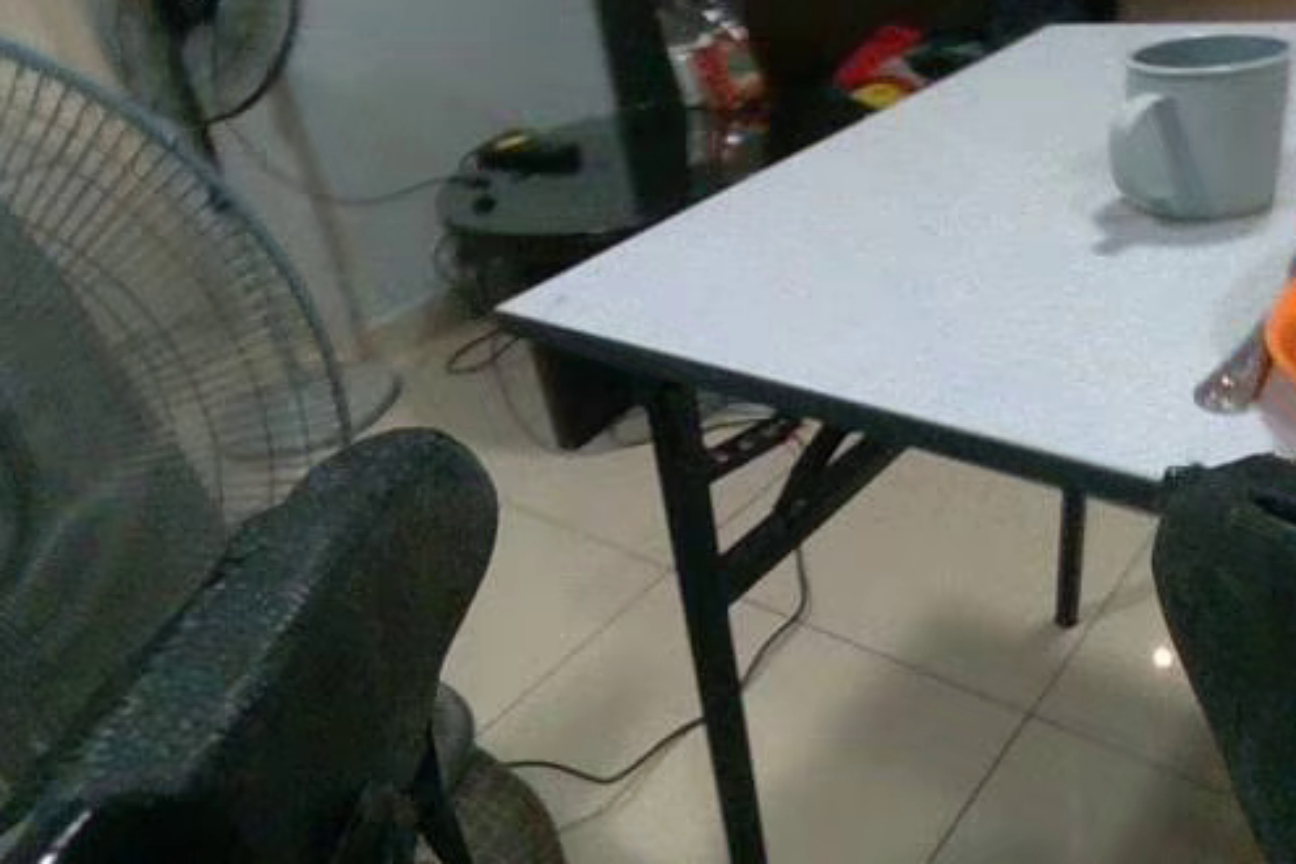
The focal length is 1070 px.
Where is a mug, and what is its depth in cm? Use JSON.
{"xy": [1195, 129], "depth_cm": 51.4}
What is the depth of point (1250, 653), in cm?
8.2
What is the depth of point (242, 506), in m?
0.549
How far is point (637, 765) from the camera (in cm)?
111.1
